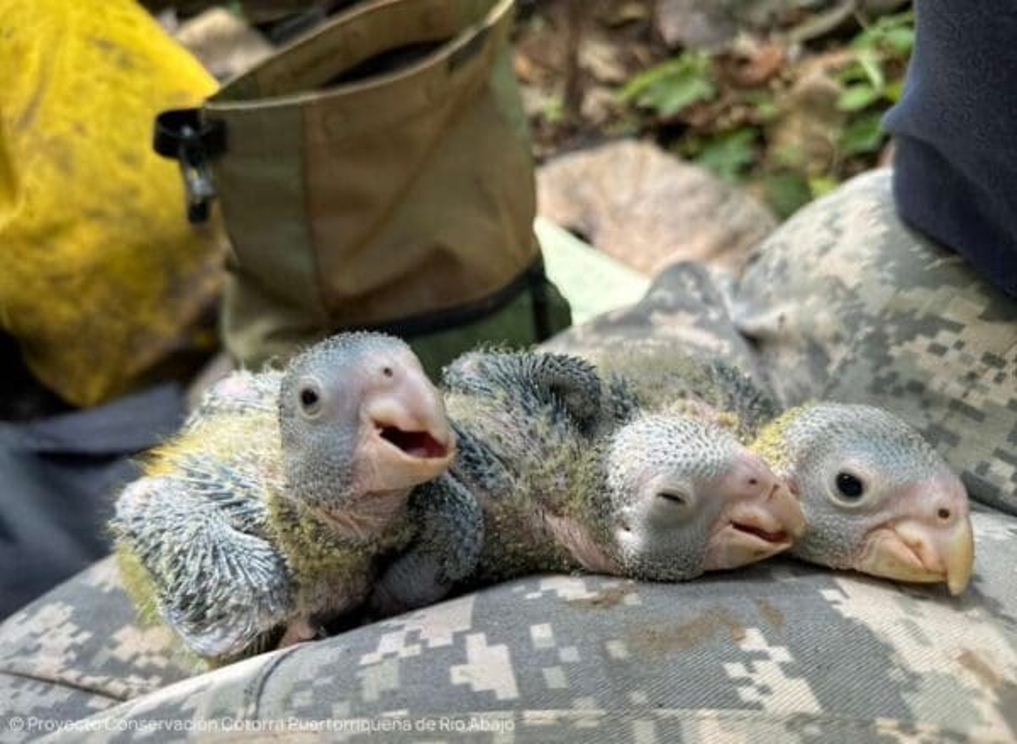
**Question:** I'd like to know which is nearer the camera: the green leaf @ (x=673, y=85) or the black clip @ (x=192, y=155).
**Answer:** the black clip

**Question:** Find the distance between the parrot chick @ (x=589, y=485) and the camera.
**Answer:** 53 centimeters

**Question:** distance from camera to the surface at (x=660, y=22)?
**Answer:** 144 centimeters

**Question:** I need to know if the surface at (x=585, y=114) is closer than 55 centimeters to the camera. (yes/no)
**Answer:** no

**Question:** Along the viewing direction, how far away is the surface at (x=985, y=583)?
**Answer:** 50 centimeters

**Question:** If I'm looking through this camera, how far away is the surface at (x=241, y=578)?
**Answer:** 50 centimeters

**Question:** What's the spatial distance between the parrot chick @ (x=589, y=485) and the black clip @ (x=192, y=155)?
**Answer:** 24 centimeters

